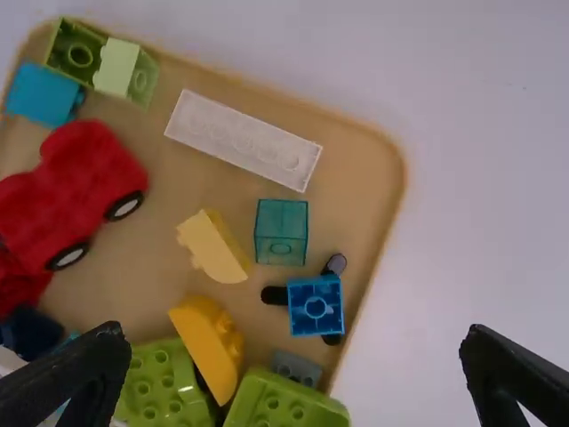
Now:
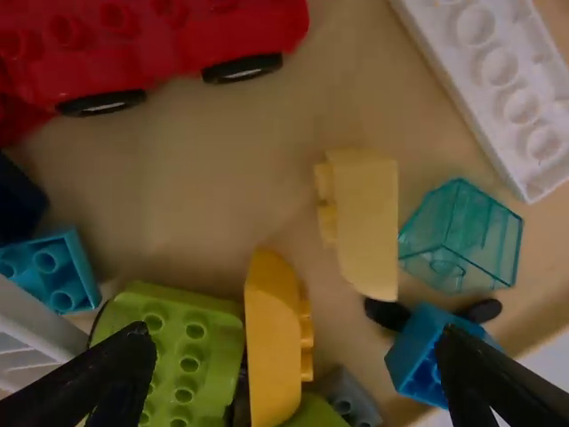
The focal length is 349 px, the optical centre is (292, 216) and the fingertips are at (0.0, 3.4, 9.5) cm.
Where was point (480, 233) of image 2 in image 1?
[281, 220]
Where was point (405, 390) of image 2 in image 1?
[295, 331]
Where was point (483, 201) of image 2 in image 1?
[278, 204]
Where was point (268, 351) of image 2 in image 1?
[201, 345]
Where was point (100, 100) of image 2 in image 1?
[64, 254]
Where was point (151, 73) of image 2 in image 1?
[81, 230]
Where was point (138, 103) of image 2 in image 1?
[88, 250]
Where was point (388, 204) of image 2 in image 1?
[212, 234]
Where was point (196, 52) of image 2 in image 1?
[97, 209]
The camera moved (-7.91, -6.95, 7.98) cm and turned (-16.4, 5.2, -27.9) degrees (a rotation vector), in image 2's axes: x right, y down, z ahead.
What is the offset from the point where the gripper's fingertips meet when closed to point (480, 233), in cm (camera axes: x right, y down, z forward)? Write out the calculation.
Match in image 1: (281, 220)
Lens distortion: small
With the camera's turn undone = (281, 220) rotated by (16.4, -5.2, 27.9) degrees = (273, 107)
Parallax in x = 273 - 480 = -207 px
Pixels from centre = 273 - 292 = -19 px
Depth = (focal length · move right - pixels from centre · move ahead) / parallax = (349 · (-7.91) - (-19) · 7.98) / (-207) = (-2760.59 - (-151.62)) / (-207) = -2608.97 / (-207) = 12.6 cm
Right of the camera = (x - centre x) · depth / focal length = (480 - 292) · 12.6 / 349 = 6.8 cm
Down from the camera = (y - centre y) · depth / focal length = (233 - 216) · 12.6 / 349 = 0.6 cm
Offset = (right, down, depth) - fingertips = (6.8, 0.6, 12.6) - (0.0, 3.4, 9.5) = (6.8, -2.8, 3.1) cm
Between the fingers? no
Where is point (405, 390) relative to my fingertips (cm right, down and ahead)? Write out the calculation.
Match in image 1: (295, 331)
Lens distortion: small
With the camera's turn undone = (295, 331) rotated by (16.4, -5.2, 27.9) degrees = (236, 213)
Parallax in y = 213 - 390 = -177 px
Pixels from centre = 213 - 216 = -3 px
Depth = (focal length · move down - pixels from centre · move ahead) / parallax = (349 · (-6.95) - (-3) · 7.98) / (-177) = (-2425.55 - (-23.94)) / (-177) = -2401.61 / (-177) = 13.6 cm
Right of the camera = (x - centre x) · depth / focal length = (405 - 292) · 13.6 / 349 = 4.4 cm
Down from the camera = (y - centre y) · depth / focal length = (390 - 216) · 13.6 / 349 = 6.8 cm
Offset = (right, down, depth) - fingertips = (4.4, 6.8, 13.6) - (0.0, 3.4, 9.5) = (4.4, 3.4, 4.1) cm
Between the fingers? no
